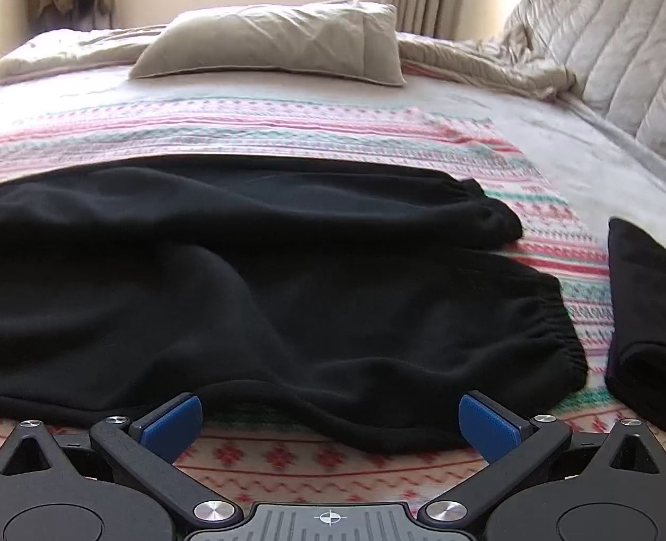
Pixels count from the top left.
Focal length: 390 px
The z-distance from the camera to the surface at (537, 275) is 30.3 centimeters.
Comparing how far the surface at (611, 96) and the surface at (219, 157) are from the camera, the nearer is the surface at (219, 157).
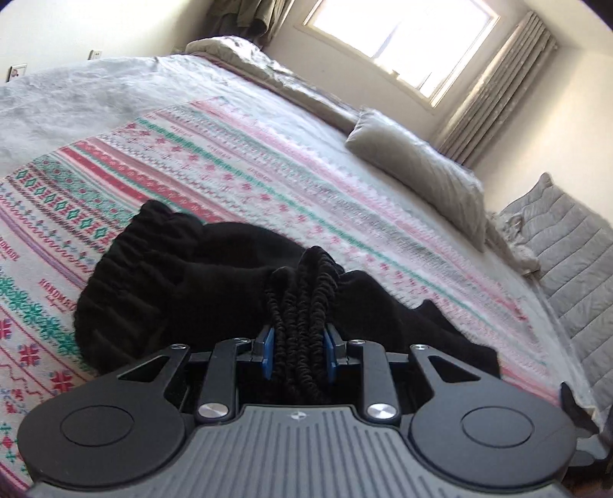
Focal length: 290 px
The z-distance from the camera to the surface at (113, 359) is 11.1 centimeters.
Comparing how far the surface at (194, 121) and the surface at (297, 29) are from the camera, the nearer is the surface at (194, 121).
